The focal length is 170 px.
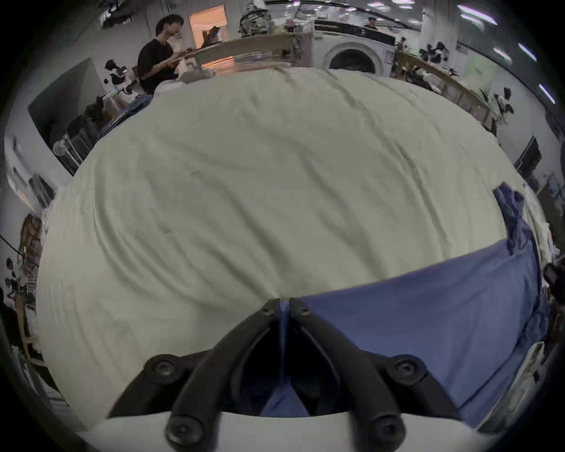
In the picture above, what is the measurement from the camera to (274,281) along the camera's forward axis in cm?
11.9

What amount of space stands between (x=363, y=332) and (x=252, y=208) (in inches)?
6.03

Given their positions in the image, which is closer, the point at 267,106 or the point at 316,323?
the point at 316,323

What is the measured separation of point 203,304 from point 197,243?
5.1cm

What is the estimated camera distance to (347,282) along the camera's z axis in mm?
116

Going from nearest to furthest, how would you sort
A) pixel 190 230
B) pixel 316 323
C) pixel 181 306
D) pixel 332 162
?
1. pixel 316 323
2. pixel 181 306
3. pixel 190 230
4. pixel 332 162

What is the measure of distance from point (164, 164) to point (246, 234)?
0.569 ft

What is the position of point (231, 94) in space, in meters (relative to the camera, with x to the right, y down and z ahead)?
(-0.118, -0.306, 0.297)

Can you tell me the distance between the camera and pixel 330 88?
0.288 meters

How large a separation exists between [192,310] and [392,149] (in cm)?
28.6

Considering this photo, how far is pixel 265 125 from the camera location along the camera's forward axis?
0.687 ft

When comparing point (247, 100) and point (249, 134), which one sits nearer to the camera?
point (249, 134)

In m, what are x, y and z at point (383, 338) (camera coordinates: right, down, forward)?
(0.096, 0.107, 0.118)

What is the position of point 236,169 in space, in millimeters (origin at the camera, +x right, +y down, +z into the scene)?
(-50, -62, 169)

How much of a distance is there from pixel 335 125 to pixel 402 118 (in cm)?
16.9

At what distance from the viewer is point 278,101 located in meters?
0.250

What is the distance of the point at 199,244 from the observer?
133 mm

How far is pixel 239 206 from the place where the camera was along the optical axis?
14.7cm

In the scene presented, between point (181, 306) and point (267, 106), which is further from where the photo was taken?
point (267, 106)

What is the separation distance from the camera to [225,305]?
0.111 m

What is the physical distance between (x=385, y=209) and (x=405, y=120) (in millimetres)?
247

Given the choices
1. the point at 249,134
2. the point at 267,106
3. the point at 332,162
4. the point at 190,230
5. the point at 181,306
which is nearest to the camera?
the point at 181,306

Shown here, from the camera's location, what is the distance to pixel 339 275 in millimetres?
119
